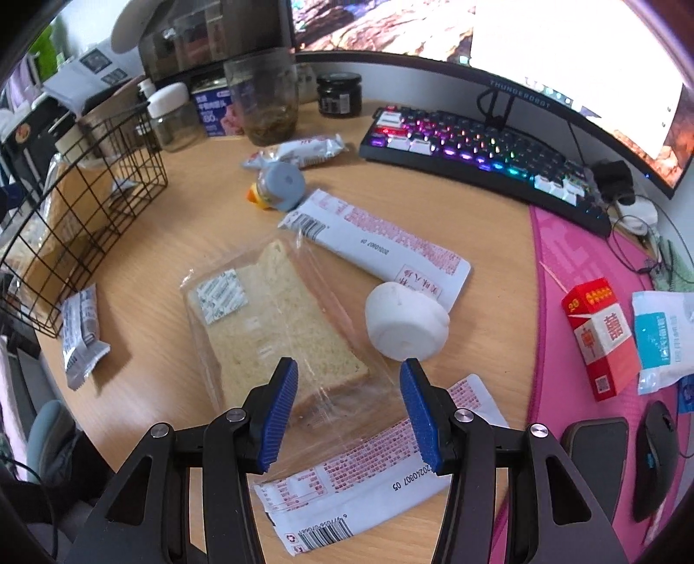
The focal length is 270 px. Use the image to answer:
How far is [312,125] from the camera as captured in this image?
322 millimetres

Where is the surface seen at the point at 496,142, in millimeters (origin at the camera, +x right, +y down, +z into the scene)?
(175, -174, 239)

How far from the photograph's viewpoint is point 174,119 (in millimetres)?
282

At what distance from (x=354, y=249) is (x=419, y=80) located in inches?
14.73

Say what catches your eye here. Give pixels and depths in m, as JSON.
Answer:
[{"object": "white roll", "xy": [406, 323], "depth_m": 0.127}, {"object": "bagged bread slice", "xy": [278, 321], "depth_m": 0.152}, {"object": "long white packet", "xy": [378, 243], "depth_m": 0.188}]

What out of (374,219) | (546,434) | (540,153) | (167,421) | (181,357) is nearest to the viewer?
(546,434)

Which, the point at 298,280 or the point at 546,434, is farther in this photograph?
the point at 298,280

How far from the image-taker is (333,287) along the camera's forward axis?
182mm

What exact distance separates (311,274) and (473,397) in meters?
0.13

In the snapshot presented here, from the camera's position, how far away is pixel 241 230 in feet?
0.70

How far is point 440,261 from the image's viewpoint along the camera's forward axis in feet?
0.59

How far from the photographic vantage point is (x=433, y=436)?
7.0 cm

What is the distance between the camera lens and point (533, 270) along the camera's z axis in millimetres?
186

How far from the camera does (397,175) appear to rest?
0.814 ft

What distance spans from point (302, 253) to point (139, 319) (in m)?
0.15

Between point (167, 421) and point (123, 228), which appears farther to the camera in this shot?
point (123, 228)

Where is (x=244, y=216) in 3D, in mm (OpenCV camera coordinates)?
(-93, -69, 224)

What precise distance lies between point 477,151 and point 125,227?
41.6cm
